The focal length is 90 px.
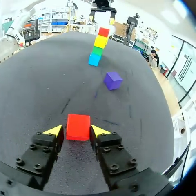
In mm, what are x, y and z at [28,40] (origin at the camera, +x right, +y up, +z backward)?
(-1347, 1197, -1033)

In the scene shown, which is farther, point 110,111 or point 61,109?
point 110,111

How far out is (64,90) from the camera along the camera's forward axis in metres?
0.166

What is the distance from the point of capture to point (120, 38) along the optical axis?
3.001m

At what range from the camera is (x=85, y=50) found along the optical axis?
325 millimetres

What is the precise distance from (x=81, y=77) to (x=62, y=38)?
1.317 ft

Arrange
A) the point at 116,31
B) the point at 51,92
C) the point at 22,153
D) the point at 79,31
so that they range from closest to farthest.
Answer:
1. the point at 22,153
2. the point at 51,92
3. the point at 79,31
4. the point at 116,31

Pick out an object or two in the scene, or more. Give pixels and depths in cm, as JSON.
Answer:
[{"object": "loose purple cube", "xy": [112, 79], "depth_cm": 18.3}, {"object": "red cube", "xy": [78, 127], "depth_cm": 9.8}, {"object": "table", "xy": [28, 90], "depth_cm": 13.7}]

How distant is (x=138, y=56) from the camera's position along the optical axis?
531 mm

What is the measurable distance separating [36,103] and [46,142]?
103 millimetres

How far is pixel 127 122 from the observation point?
16.1 centimetres

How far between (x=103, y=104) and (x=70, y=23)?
4446 mm

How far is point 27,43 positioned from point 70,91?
2031 millimetres

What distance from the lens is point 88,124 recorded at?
10.5cm

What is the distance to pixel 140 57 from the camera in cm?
53.0

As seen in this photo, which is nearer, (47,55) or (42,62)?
(42,62)

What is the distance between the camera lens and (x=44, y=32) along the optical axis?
306.1 centimetres

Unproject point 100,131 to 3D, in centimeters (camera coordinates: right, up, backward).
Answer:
(0.4, -3.6, -8.8)
